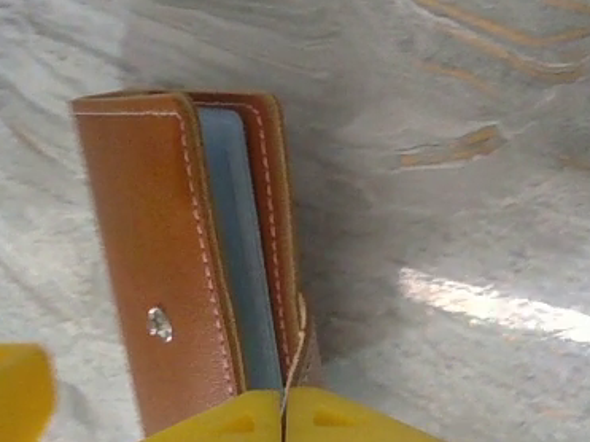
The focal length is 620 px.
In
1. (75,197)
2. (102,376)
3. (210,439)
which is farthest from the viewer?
(102,376)

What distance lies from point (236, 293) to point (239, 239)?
0.46 inches

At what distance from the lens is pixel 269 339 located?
0.457 ft

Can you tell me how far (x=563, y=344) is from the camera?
0.142 meters

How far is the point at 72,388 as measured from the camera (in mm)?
234

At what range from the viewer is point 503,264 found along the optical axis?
14.2 centimetres

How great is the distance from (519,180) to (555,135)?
0.012 m

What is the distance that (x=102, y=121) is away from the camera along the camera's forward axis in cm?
14.5

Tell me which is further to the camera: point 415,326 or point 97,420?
point 97,420

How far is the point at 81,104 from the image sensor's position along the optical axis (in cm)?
15.3

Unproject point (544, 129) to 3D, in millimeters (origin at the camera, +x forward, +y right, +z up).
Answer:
(128, 51, 19)

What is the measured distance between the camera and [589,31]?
0.118 meters

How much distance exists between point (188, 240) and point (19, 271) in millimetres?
123

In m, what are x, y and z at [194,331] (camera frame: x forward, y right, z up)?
(0.142, -0.023, -0.025)

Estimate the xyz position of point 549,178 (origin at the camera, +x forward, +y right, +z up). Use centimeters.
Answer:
(13.1, 5.3, 0.9)

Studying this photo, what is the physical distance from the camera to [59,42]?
180 mm

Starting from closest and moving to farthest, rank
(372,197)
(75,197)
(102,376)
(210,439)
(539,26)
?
(210,439) → (539,26) → (372,197) → (75,197) → (102,376)

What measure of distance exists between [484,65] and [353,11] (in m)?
0.031

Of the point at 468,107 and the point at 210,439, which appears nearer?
the point at 210,439

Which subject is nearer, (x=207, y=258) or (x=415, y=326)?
(x=207, y=258)

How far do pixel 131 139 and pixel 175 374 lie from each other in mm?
61

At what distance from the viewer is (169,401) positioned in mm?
166

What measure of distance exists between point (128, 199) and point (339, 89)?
0.056 m
